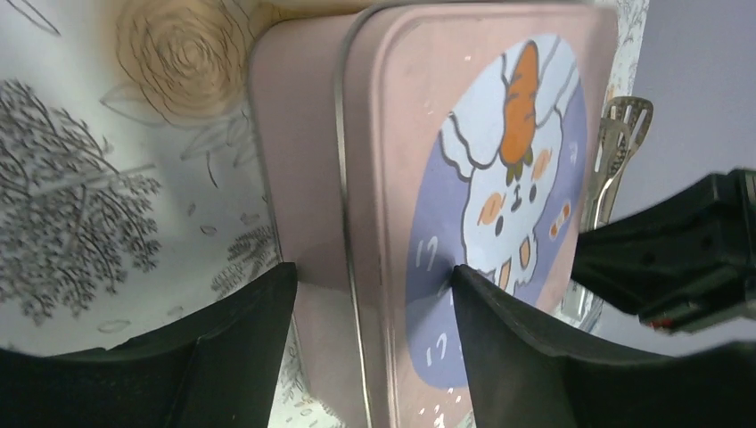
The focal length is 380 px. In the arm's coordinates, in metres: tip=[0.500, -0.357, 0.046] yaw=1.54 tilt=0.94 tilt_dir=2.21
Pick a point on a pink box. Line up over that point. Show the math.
Pink box: pixel (426, 102)
Where the gripper would land: (374, 266)
Error right in the picture ~ -0.005 m (measured parallel to the ground, though from here the point appears right of the landing spot)
Error up in the picture ~ 0.063 m
Picture right, in the arm's axes = (cos(yaw), sin(yaw)) = (cos(1.54), sin(1.54)) = (0.031, 1.000)
Picture up, in the arm's axes = (-sin(yaw), cos(yaw)) = (-1.000, 0.031)
Move = error right * picture right + error up * picture up = -0.005 * (0.031, 1.000) + 0.063 * (-1.000, 0.031) = (-0.063, -0.003) m
New position = tip + move = (0.500, -0.357) + (-0.063, -0.003) = (0.437, -0.360) m
Distance to move = sqrt((-0.063)**2 + (-0.003)**2) = 0.063 m
Already lined up (within 0.02 m)? 0.063 >= 0.02, so no
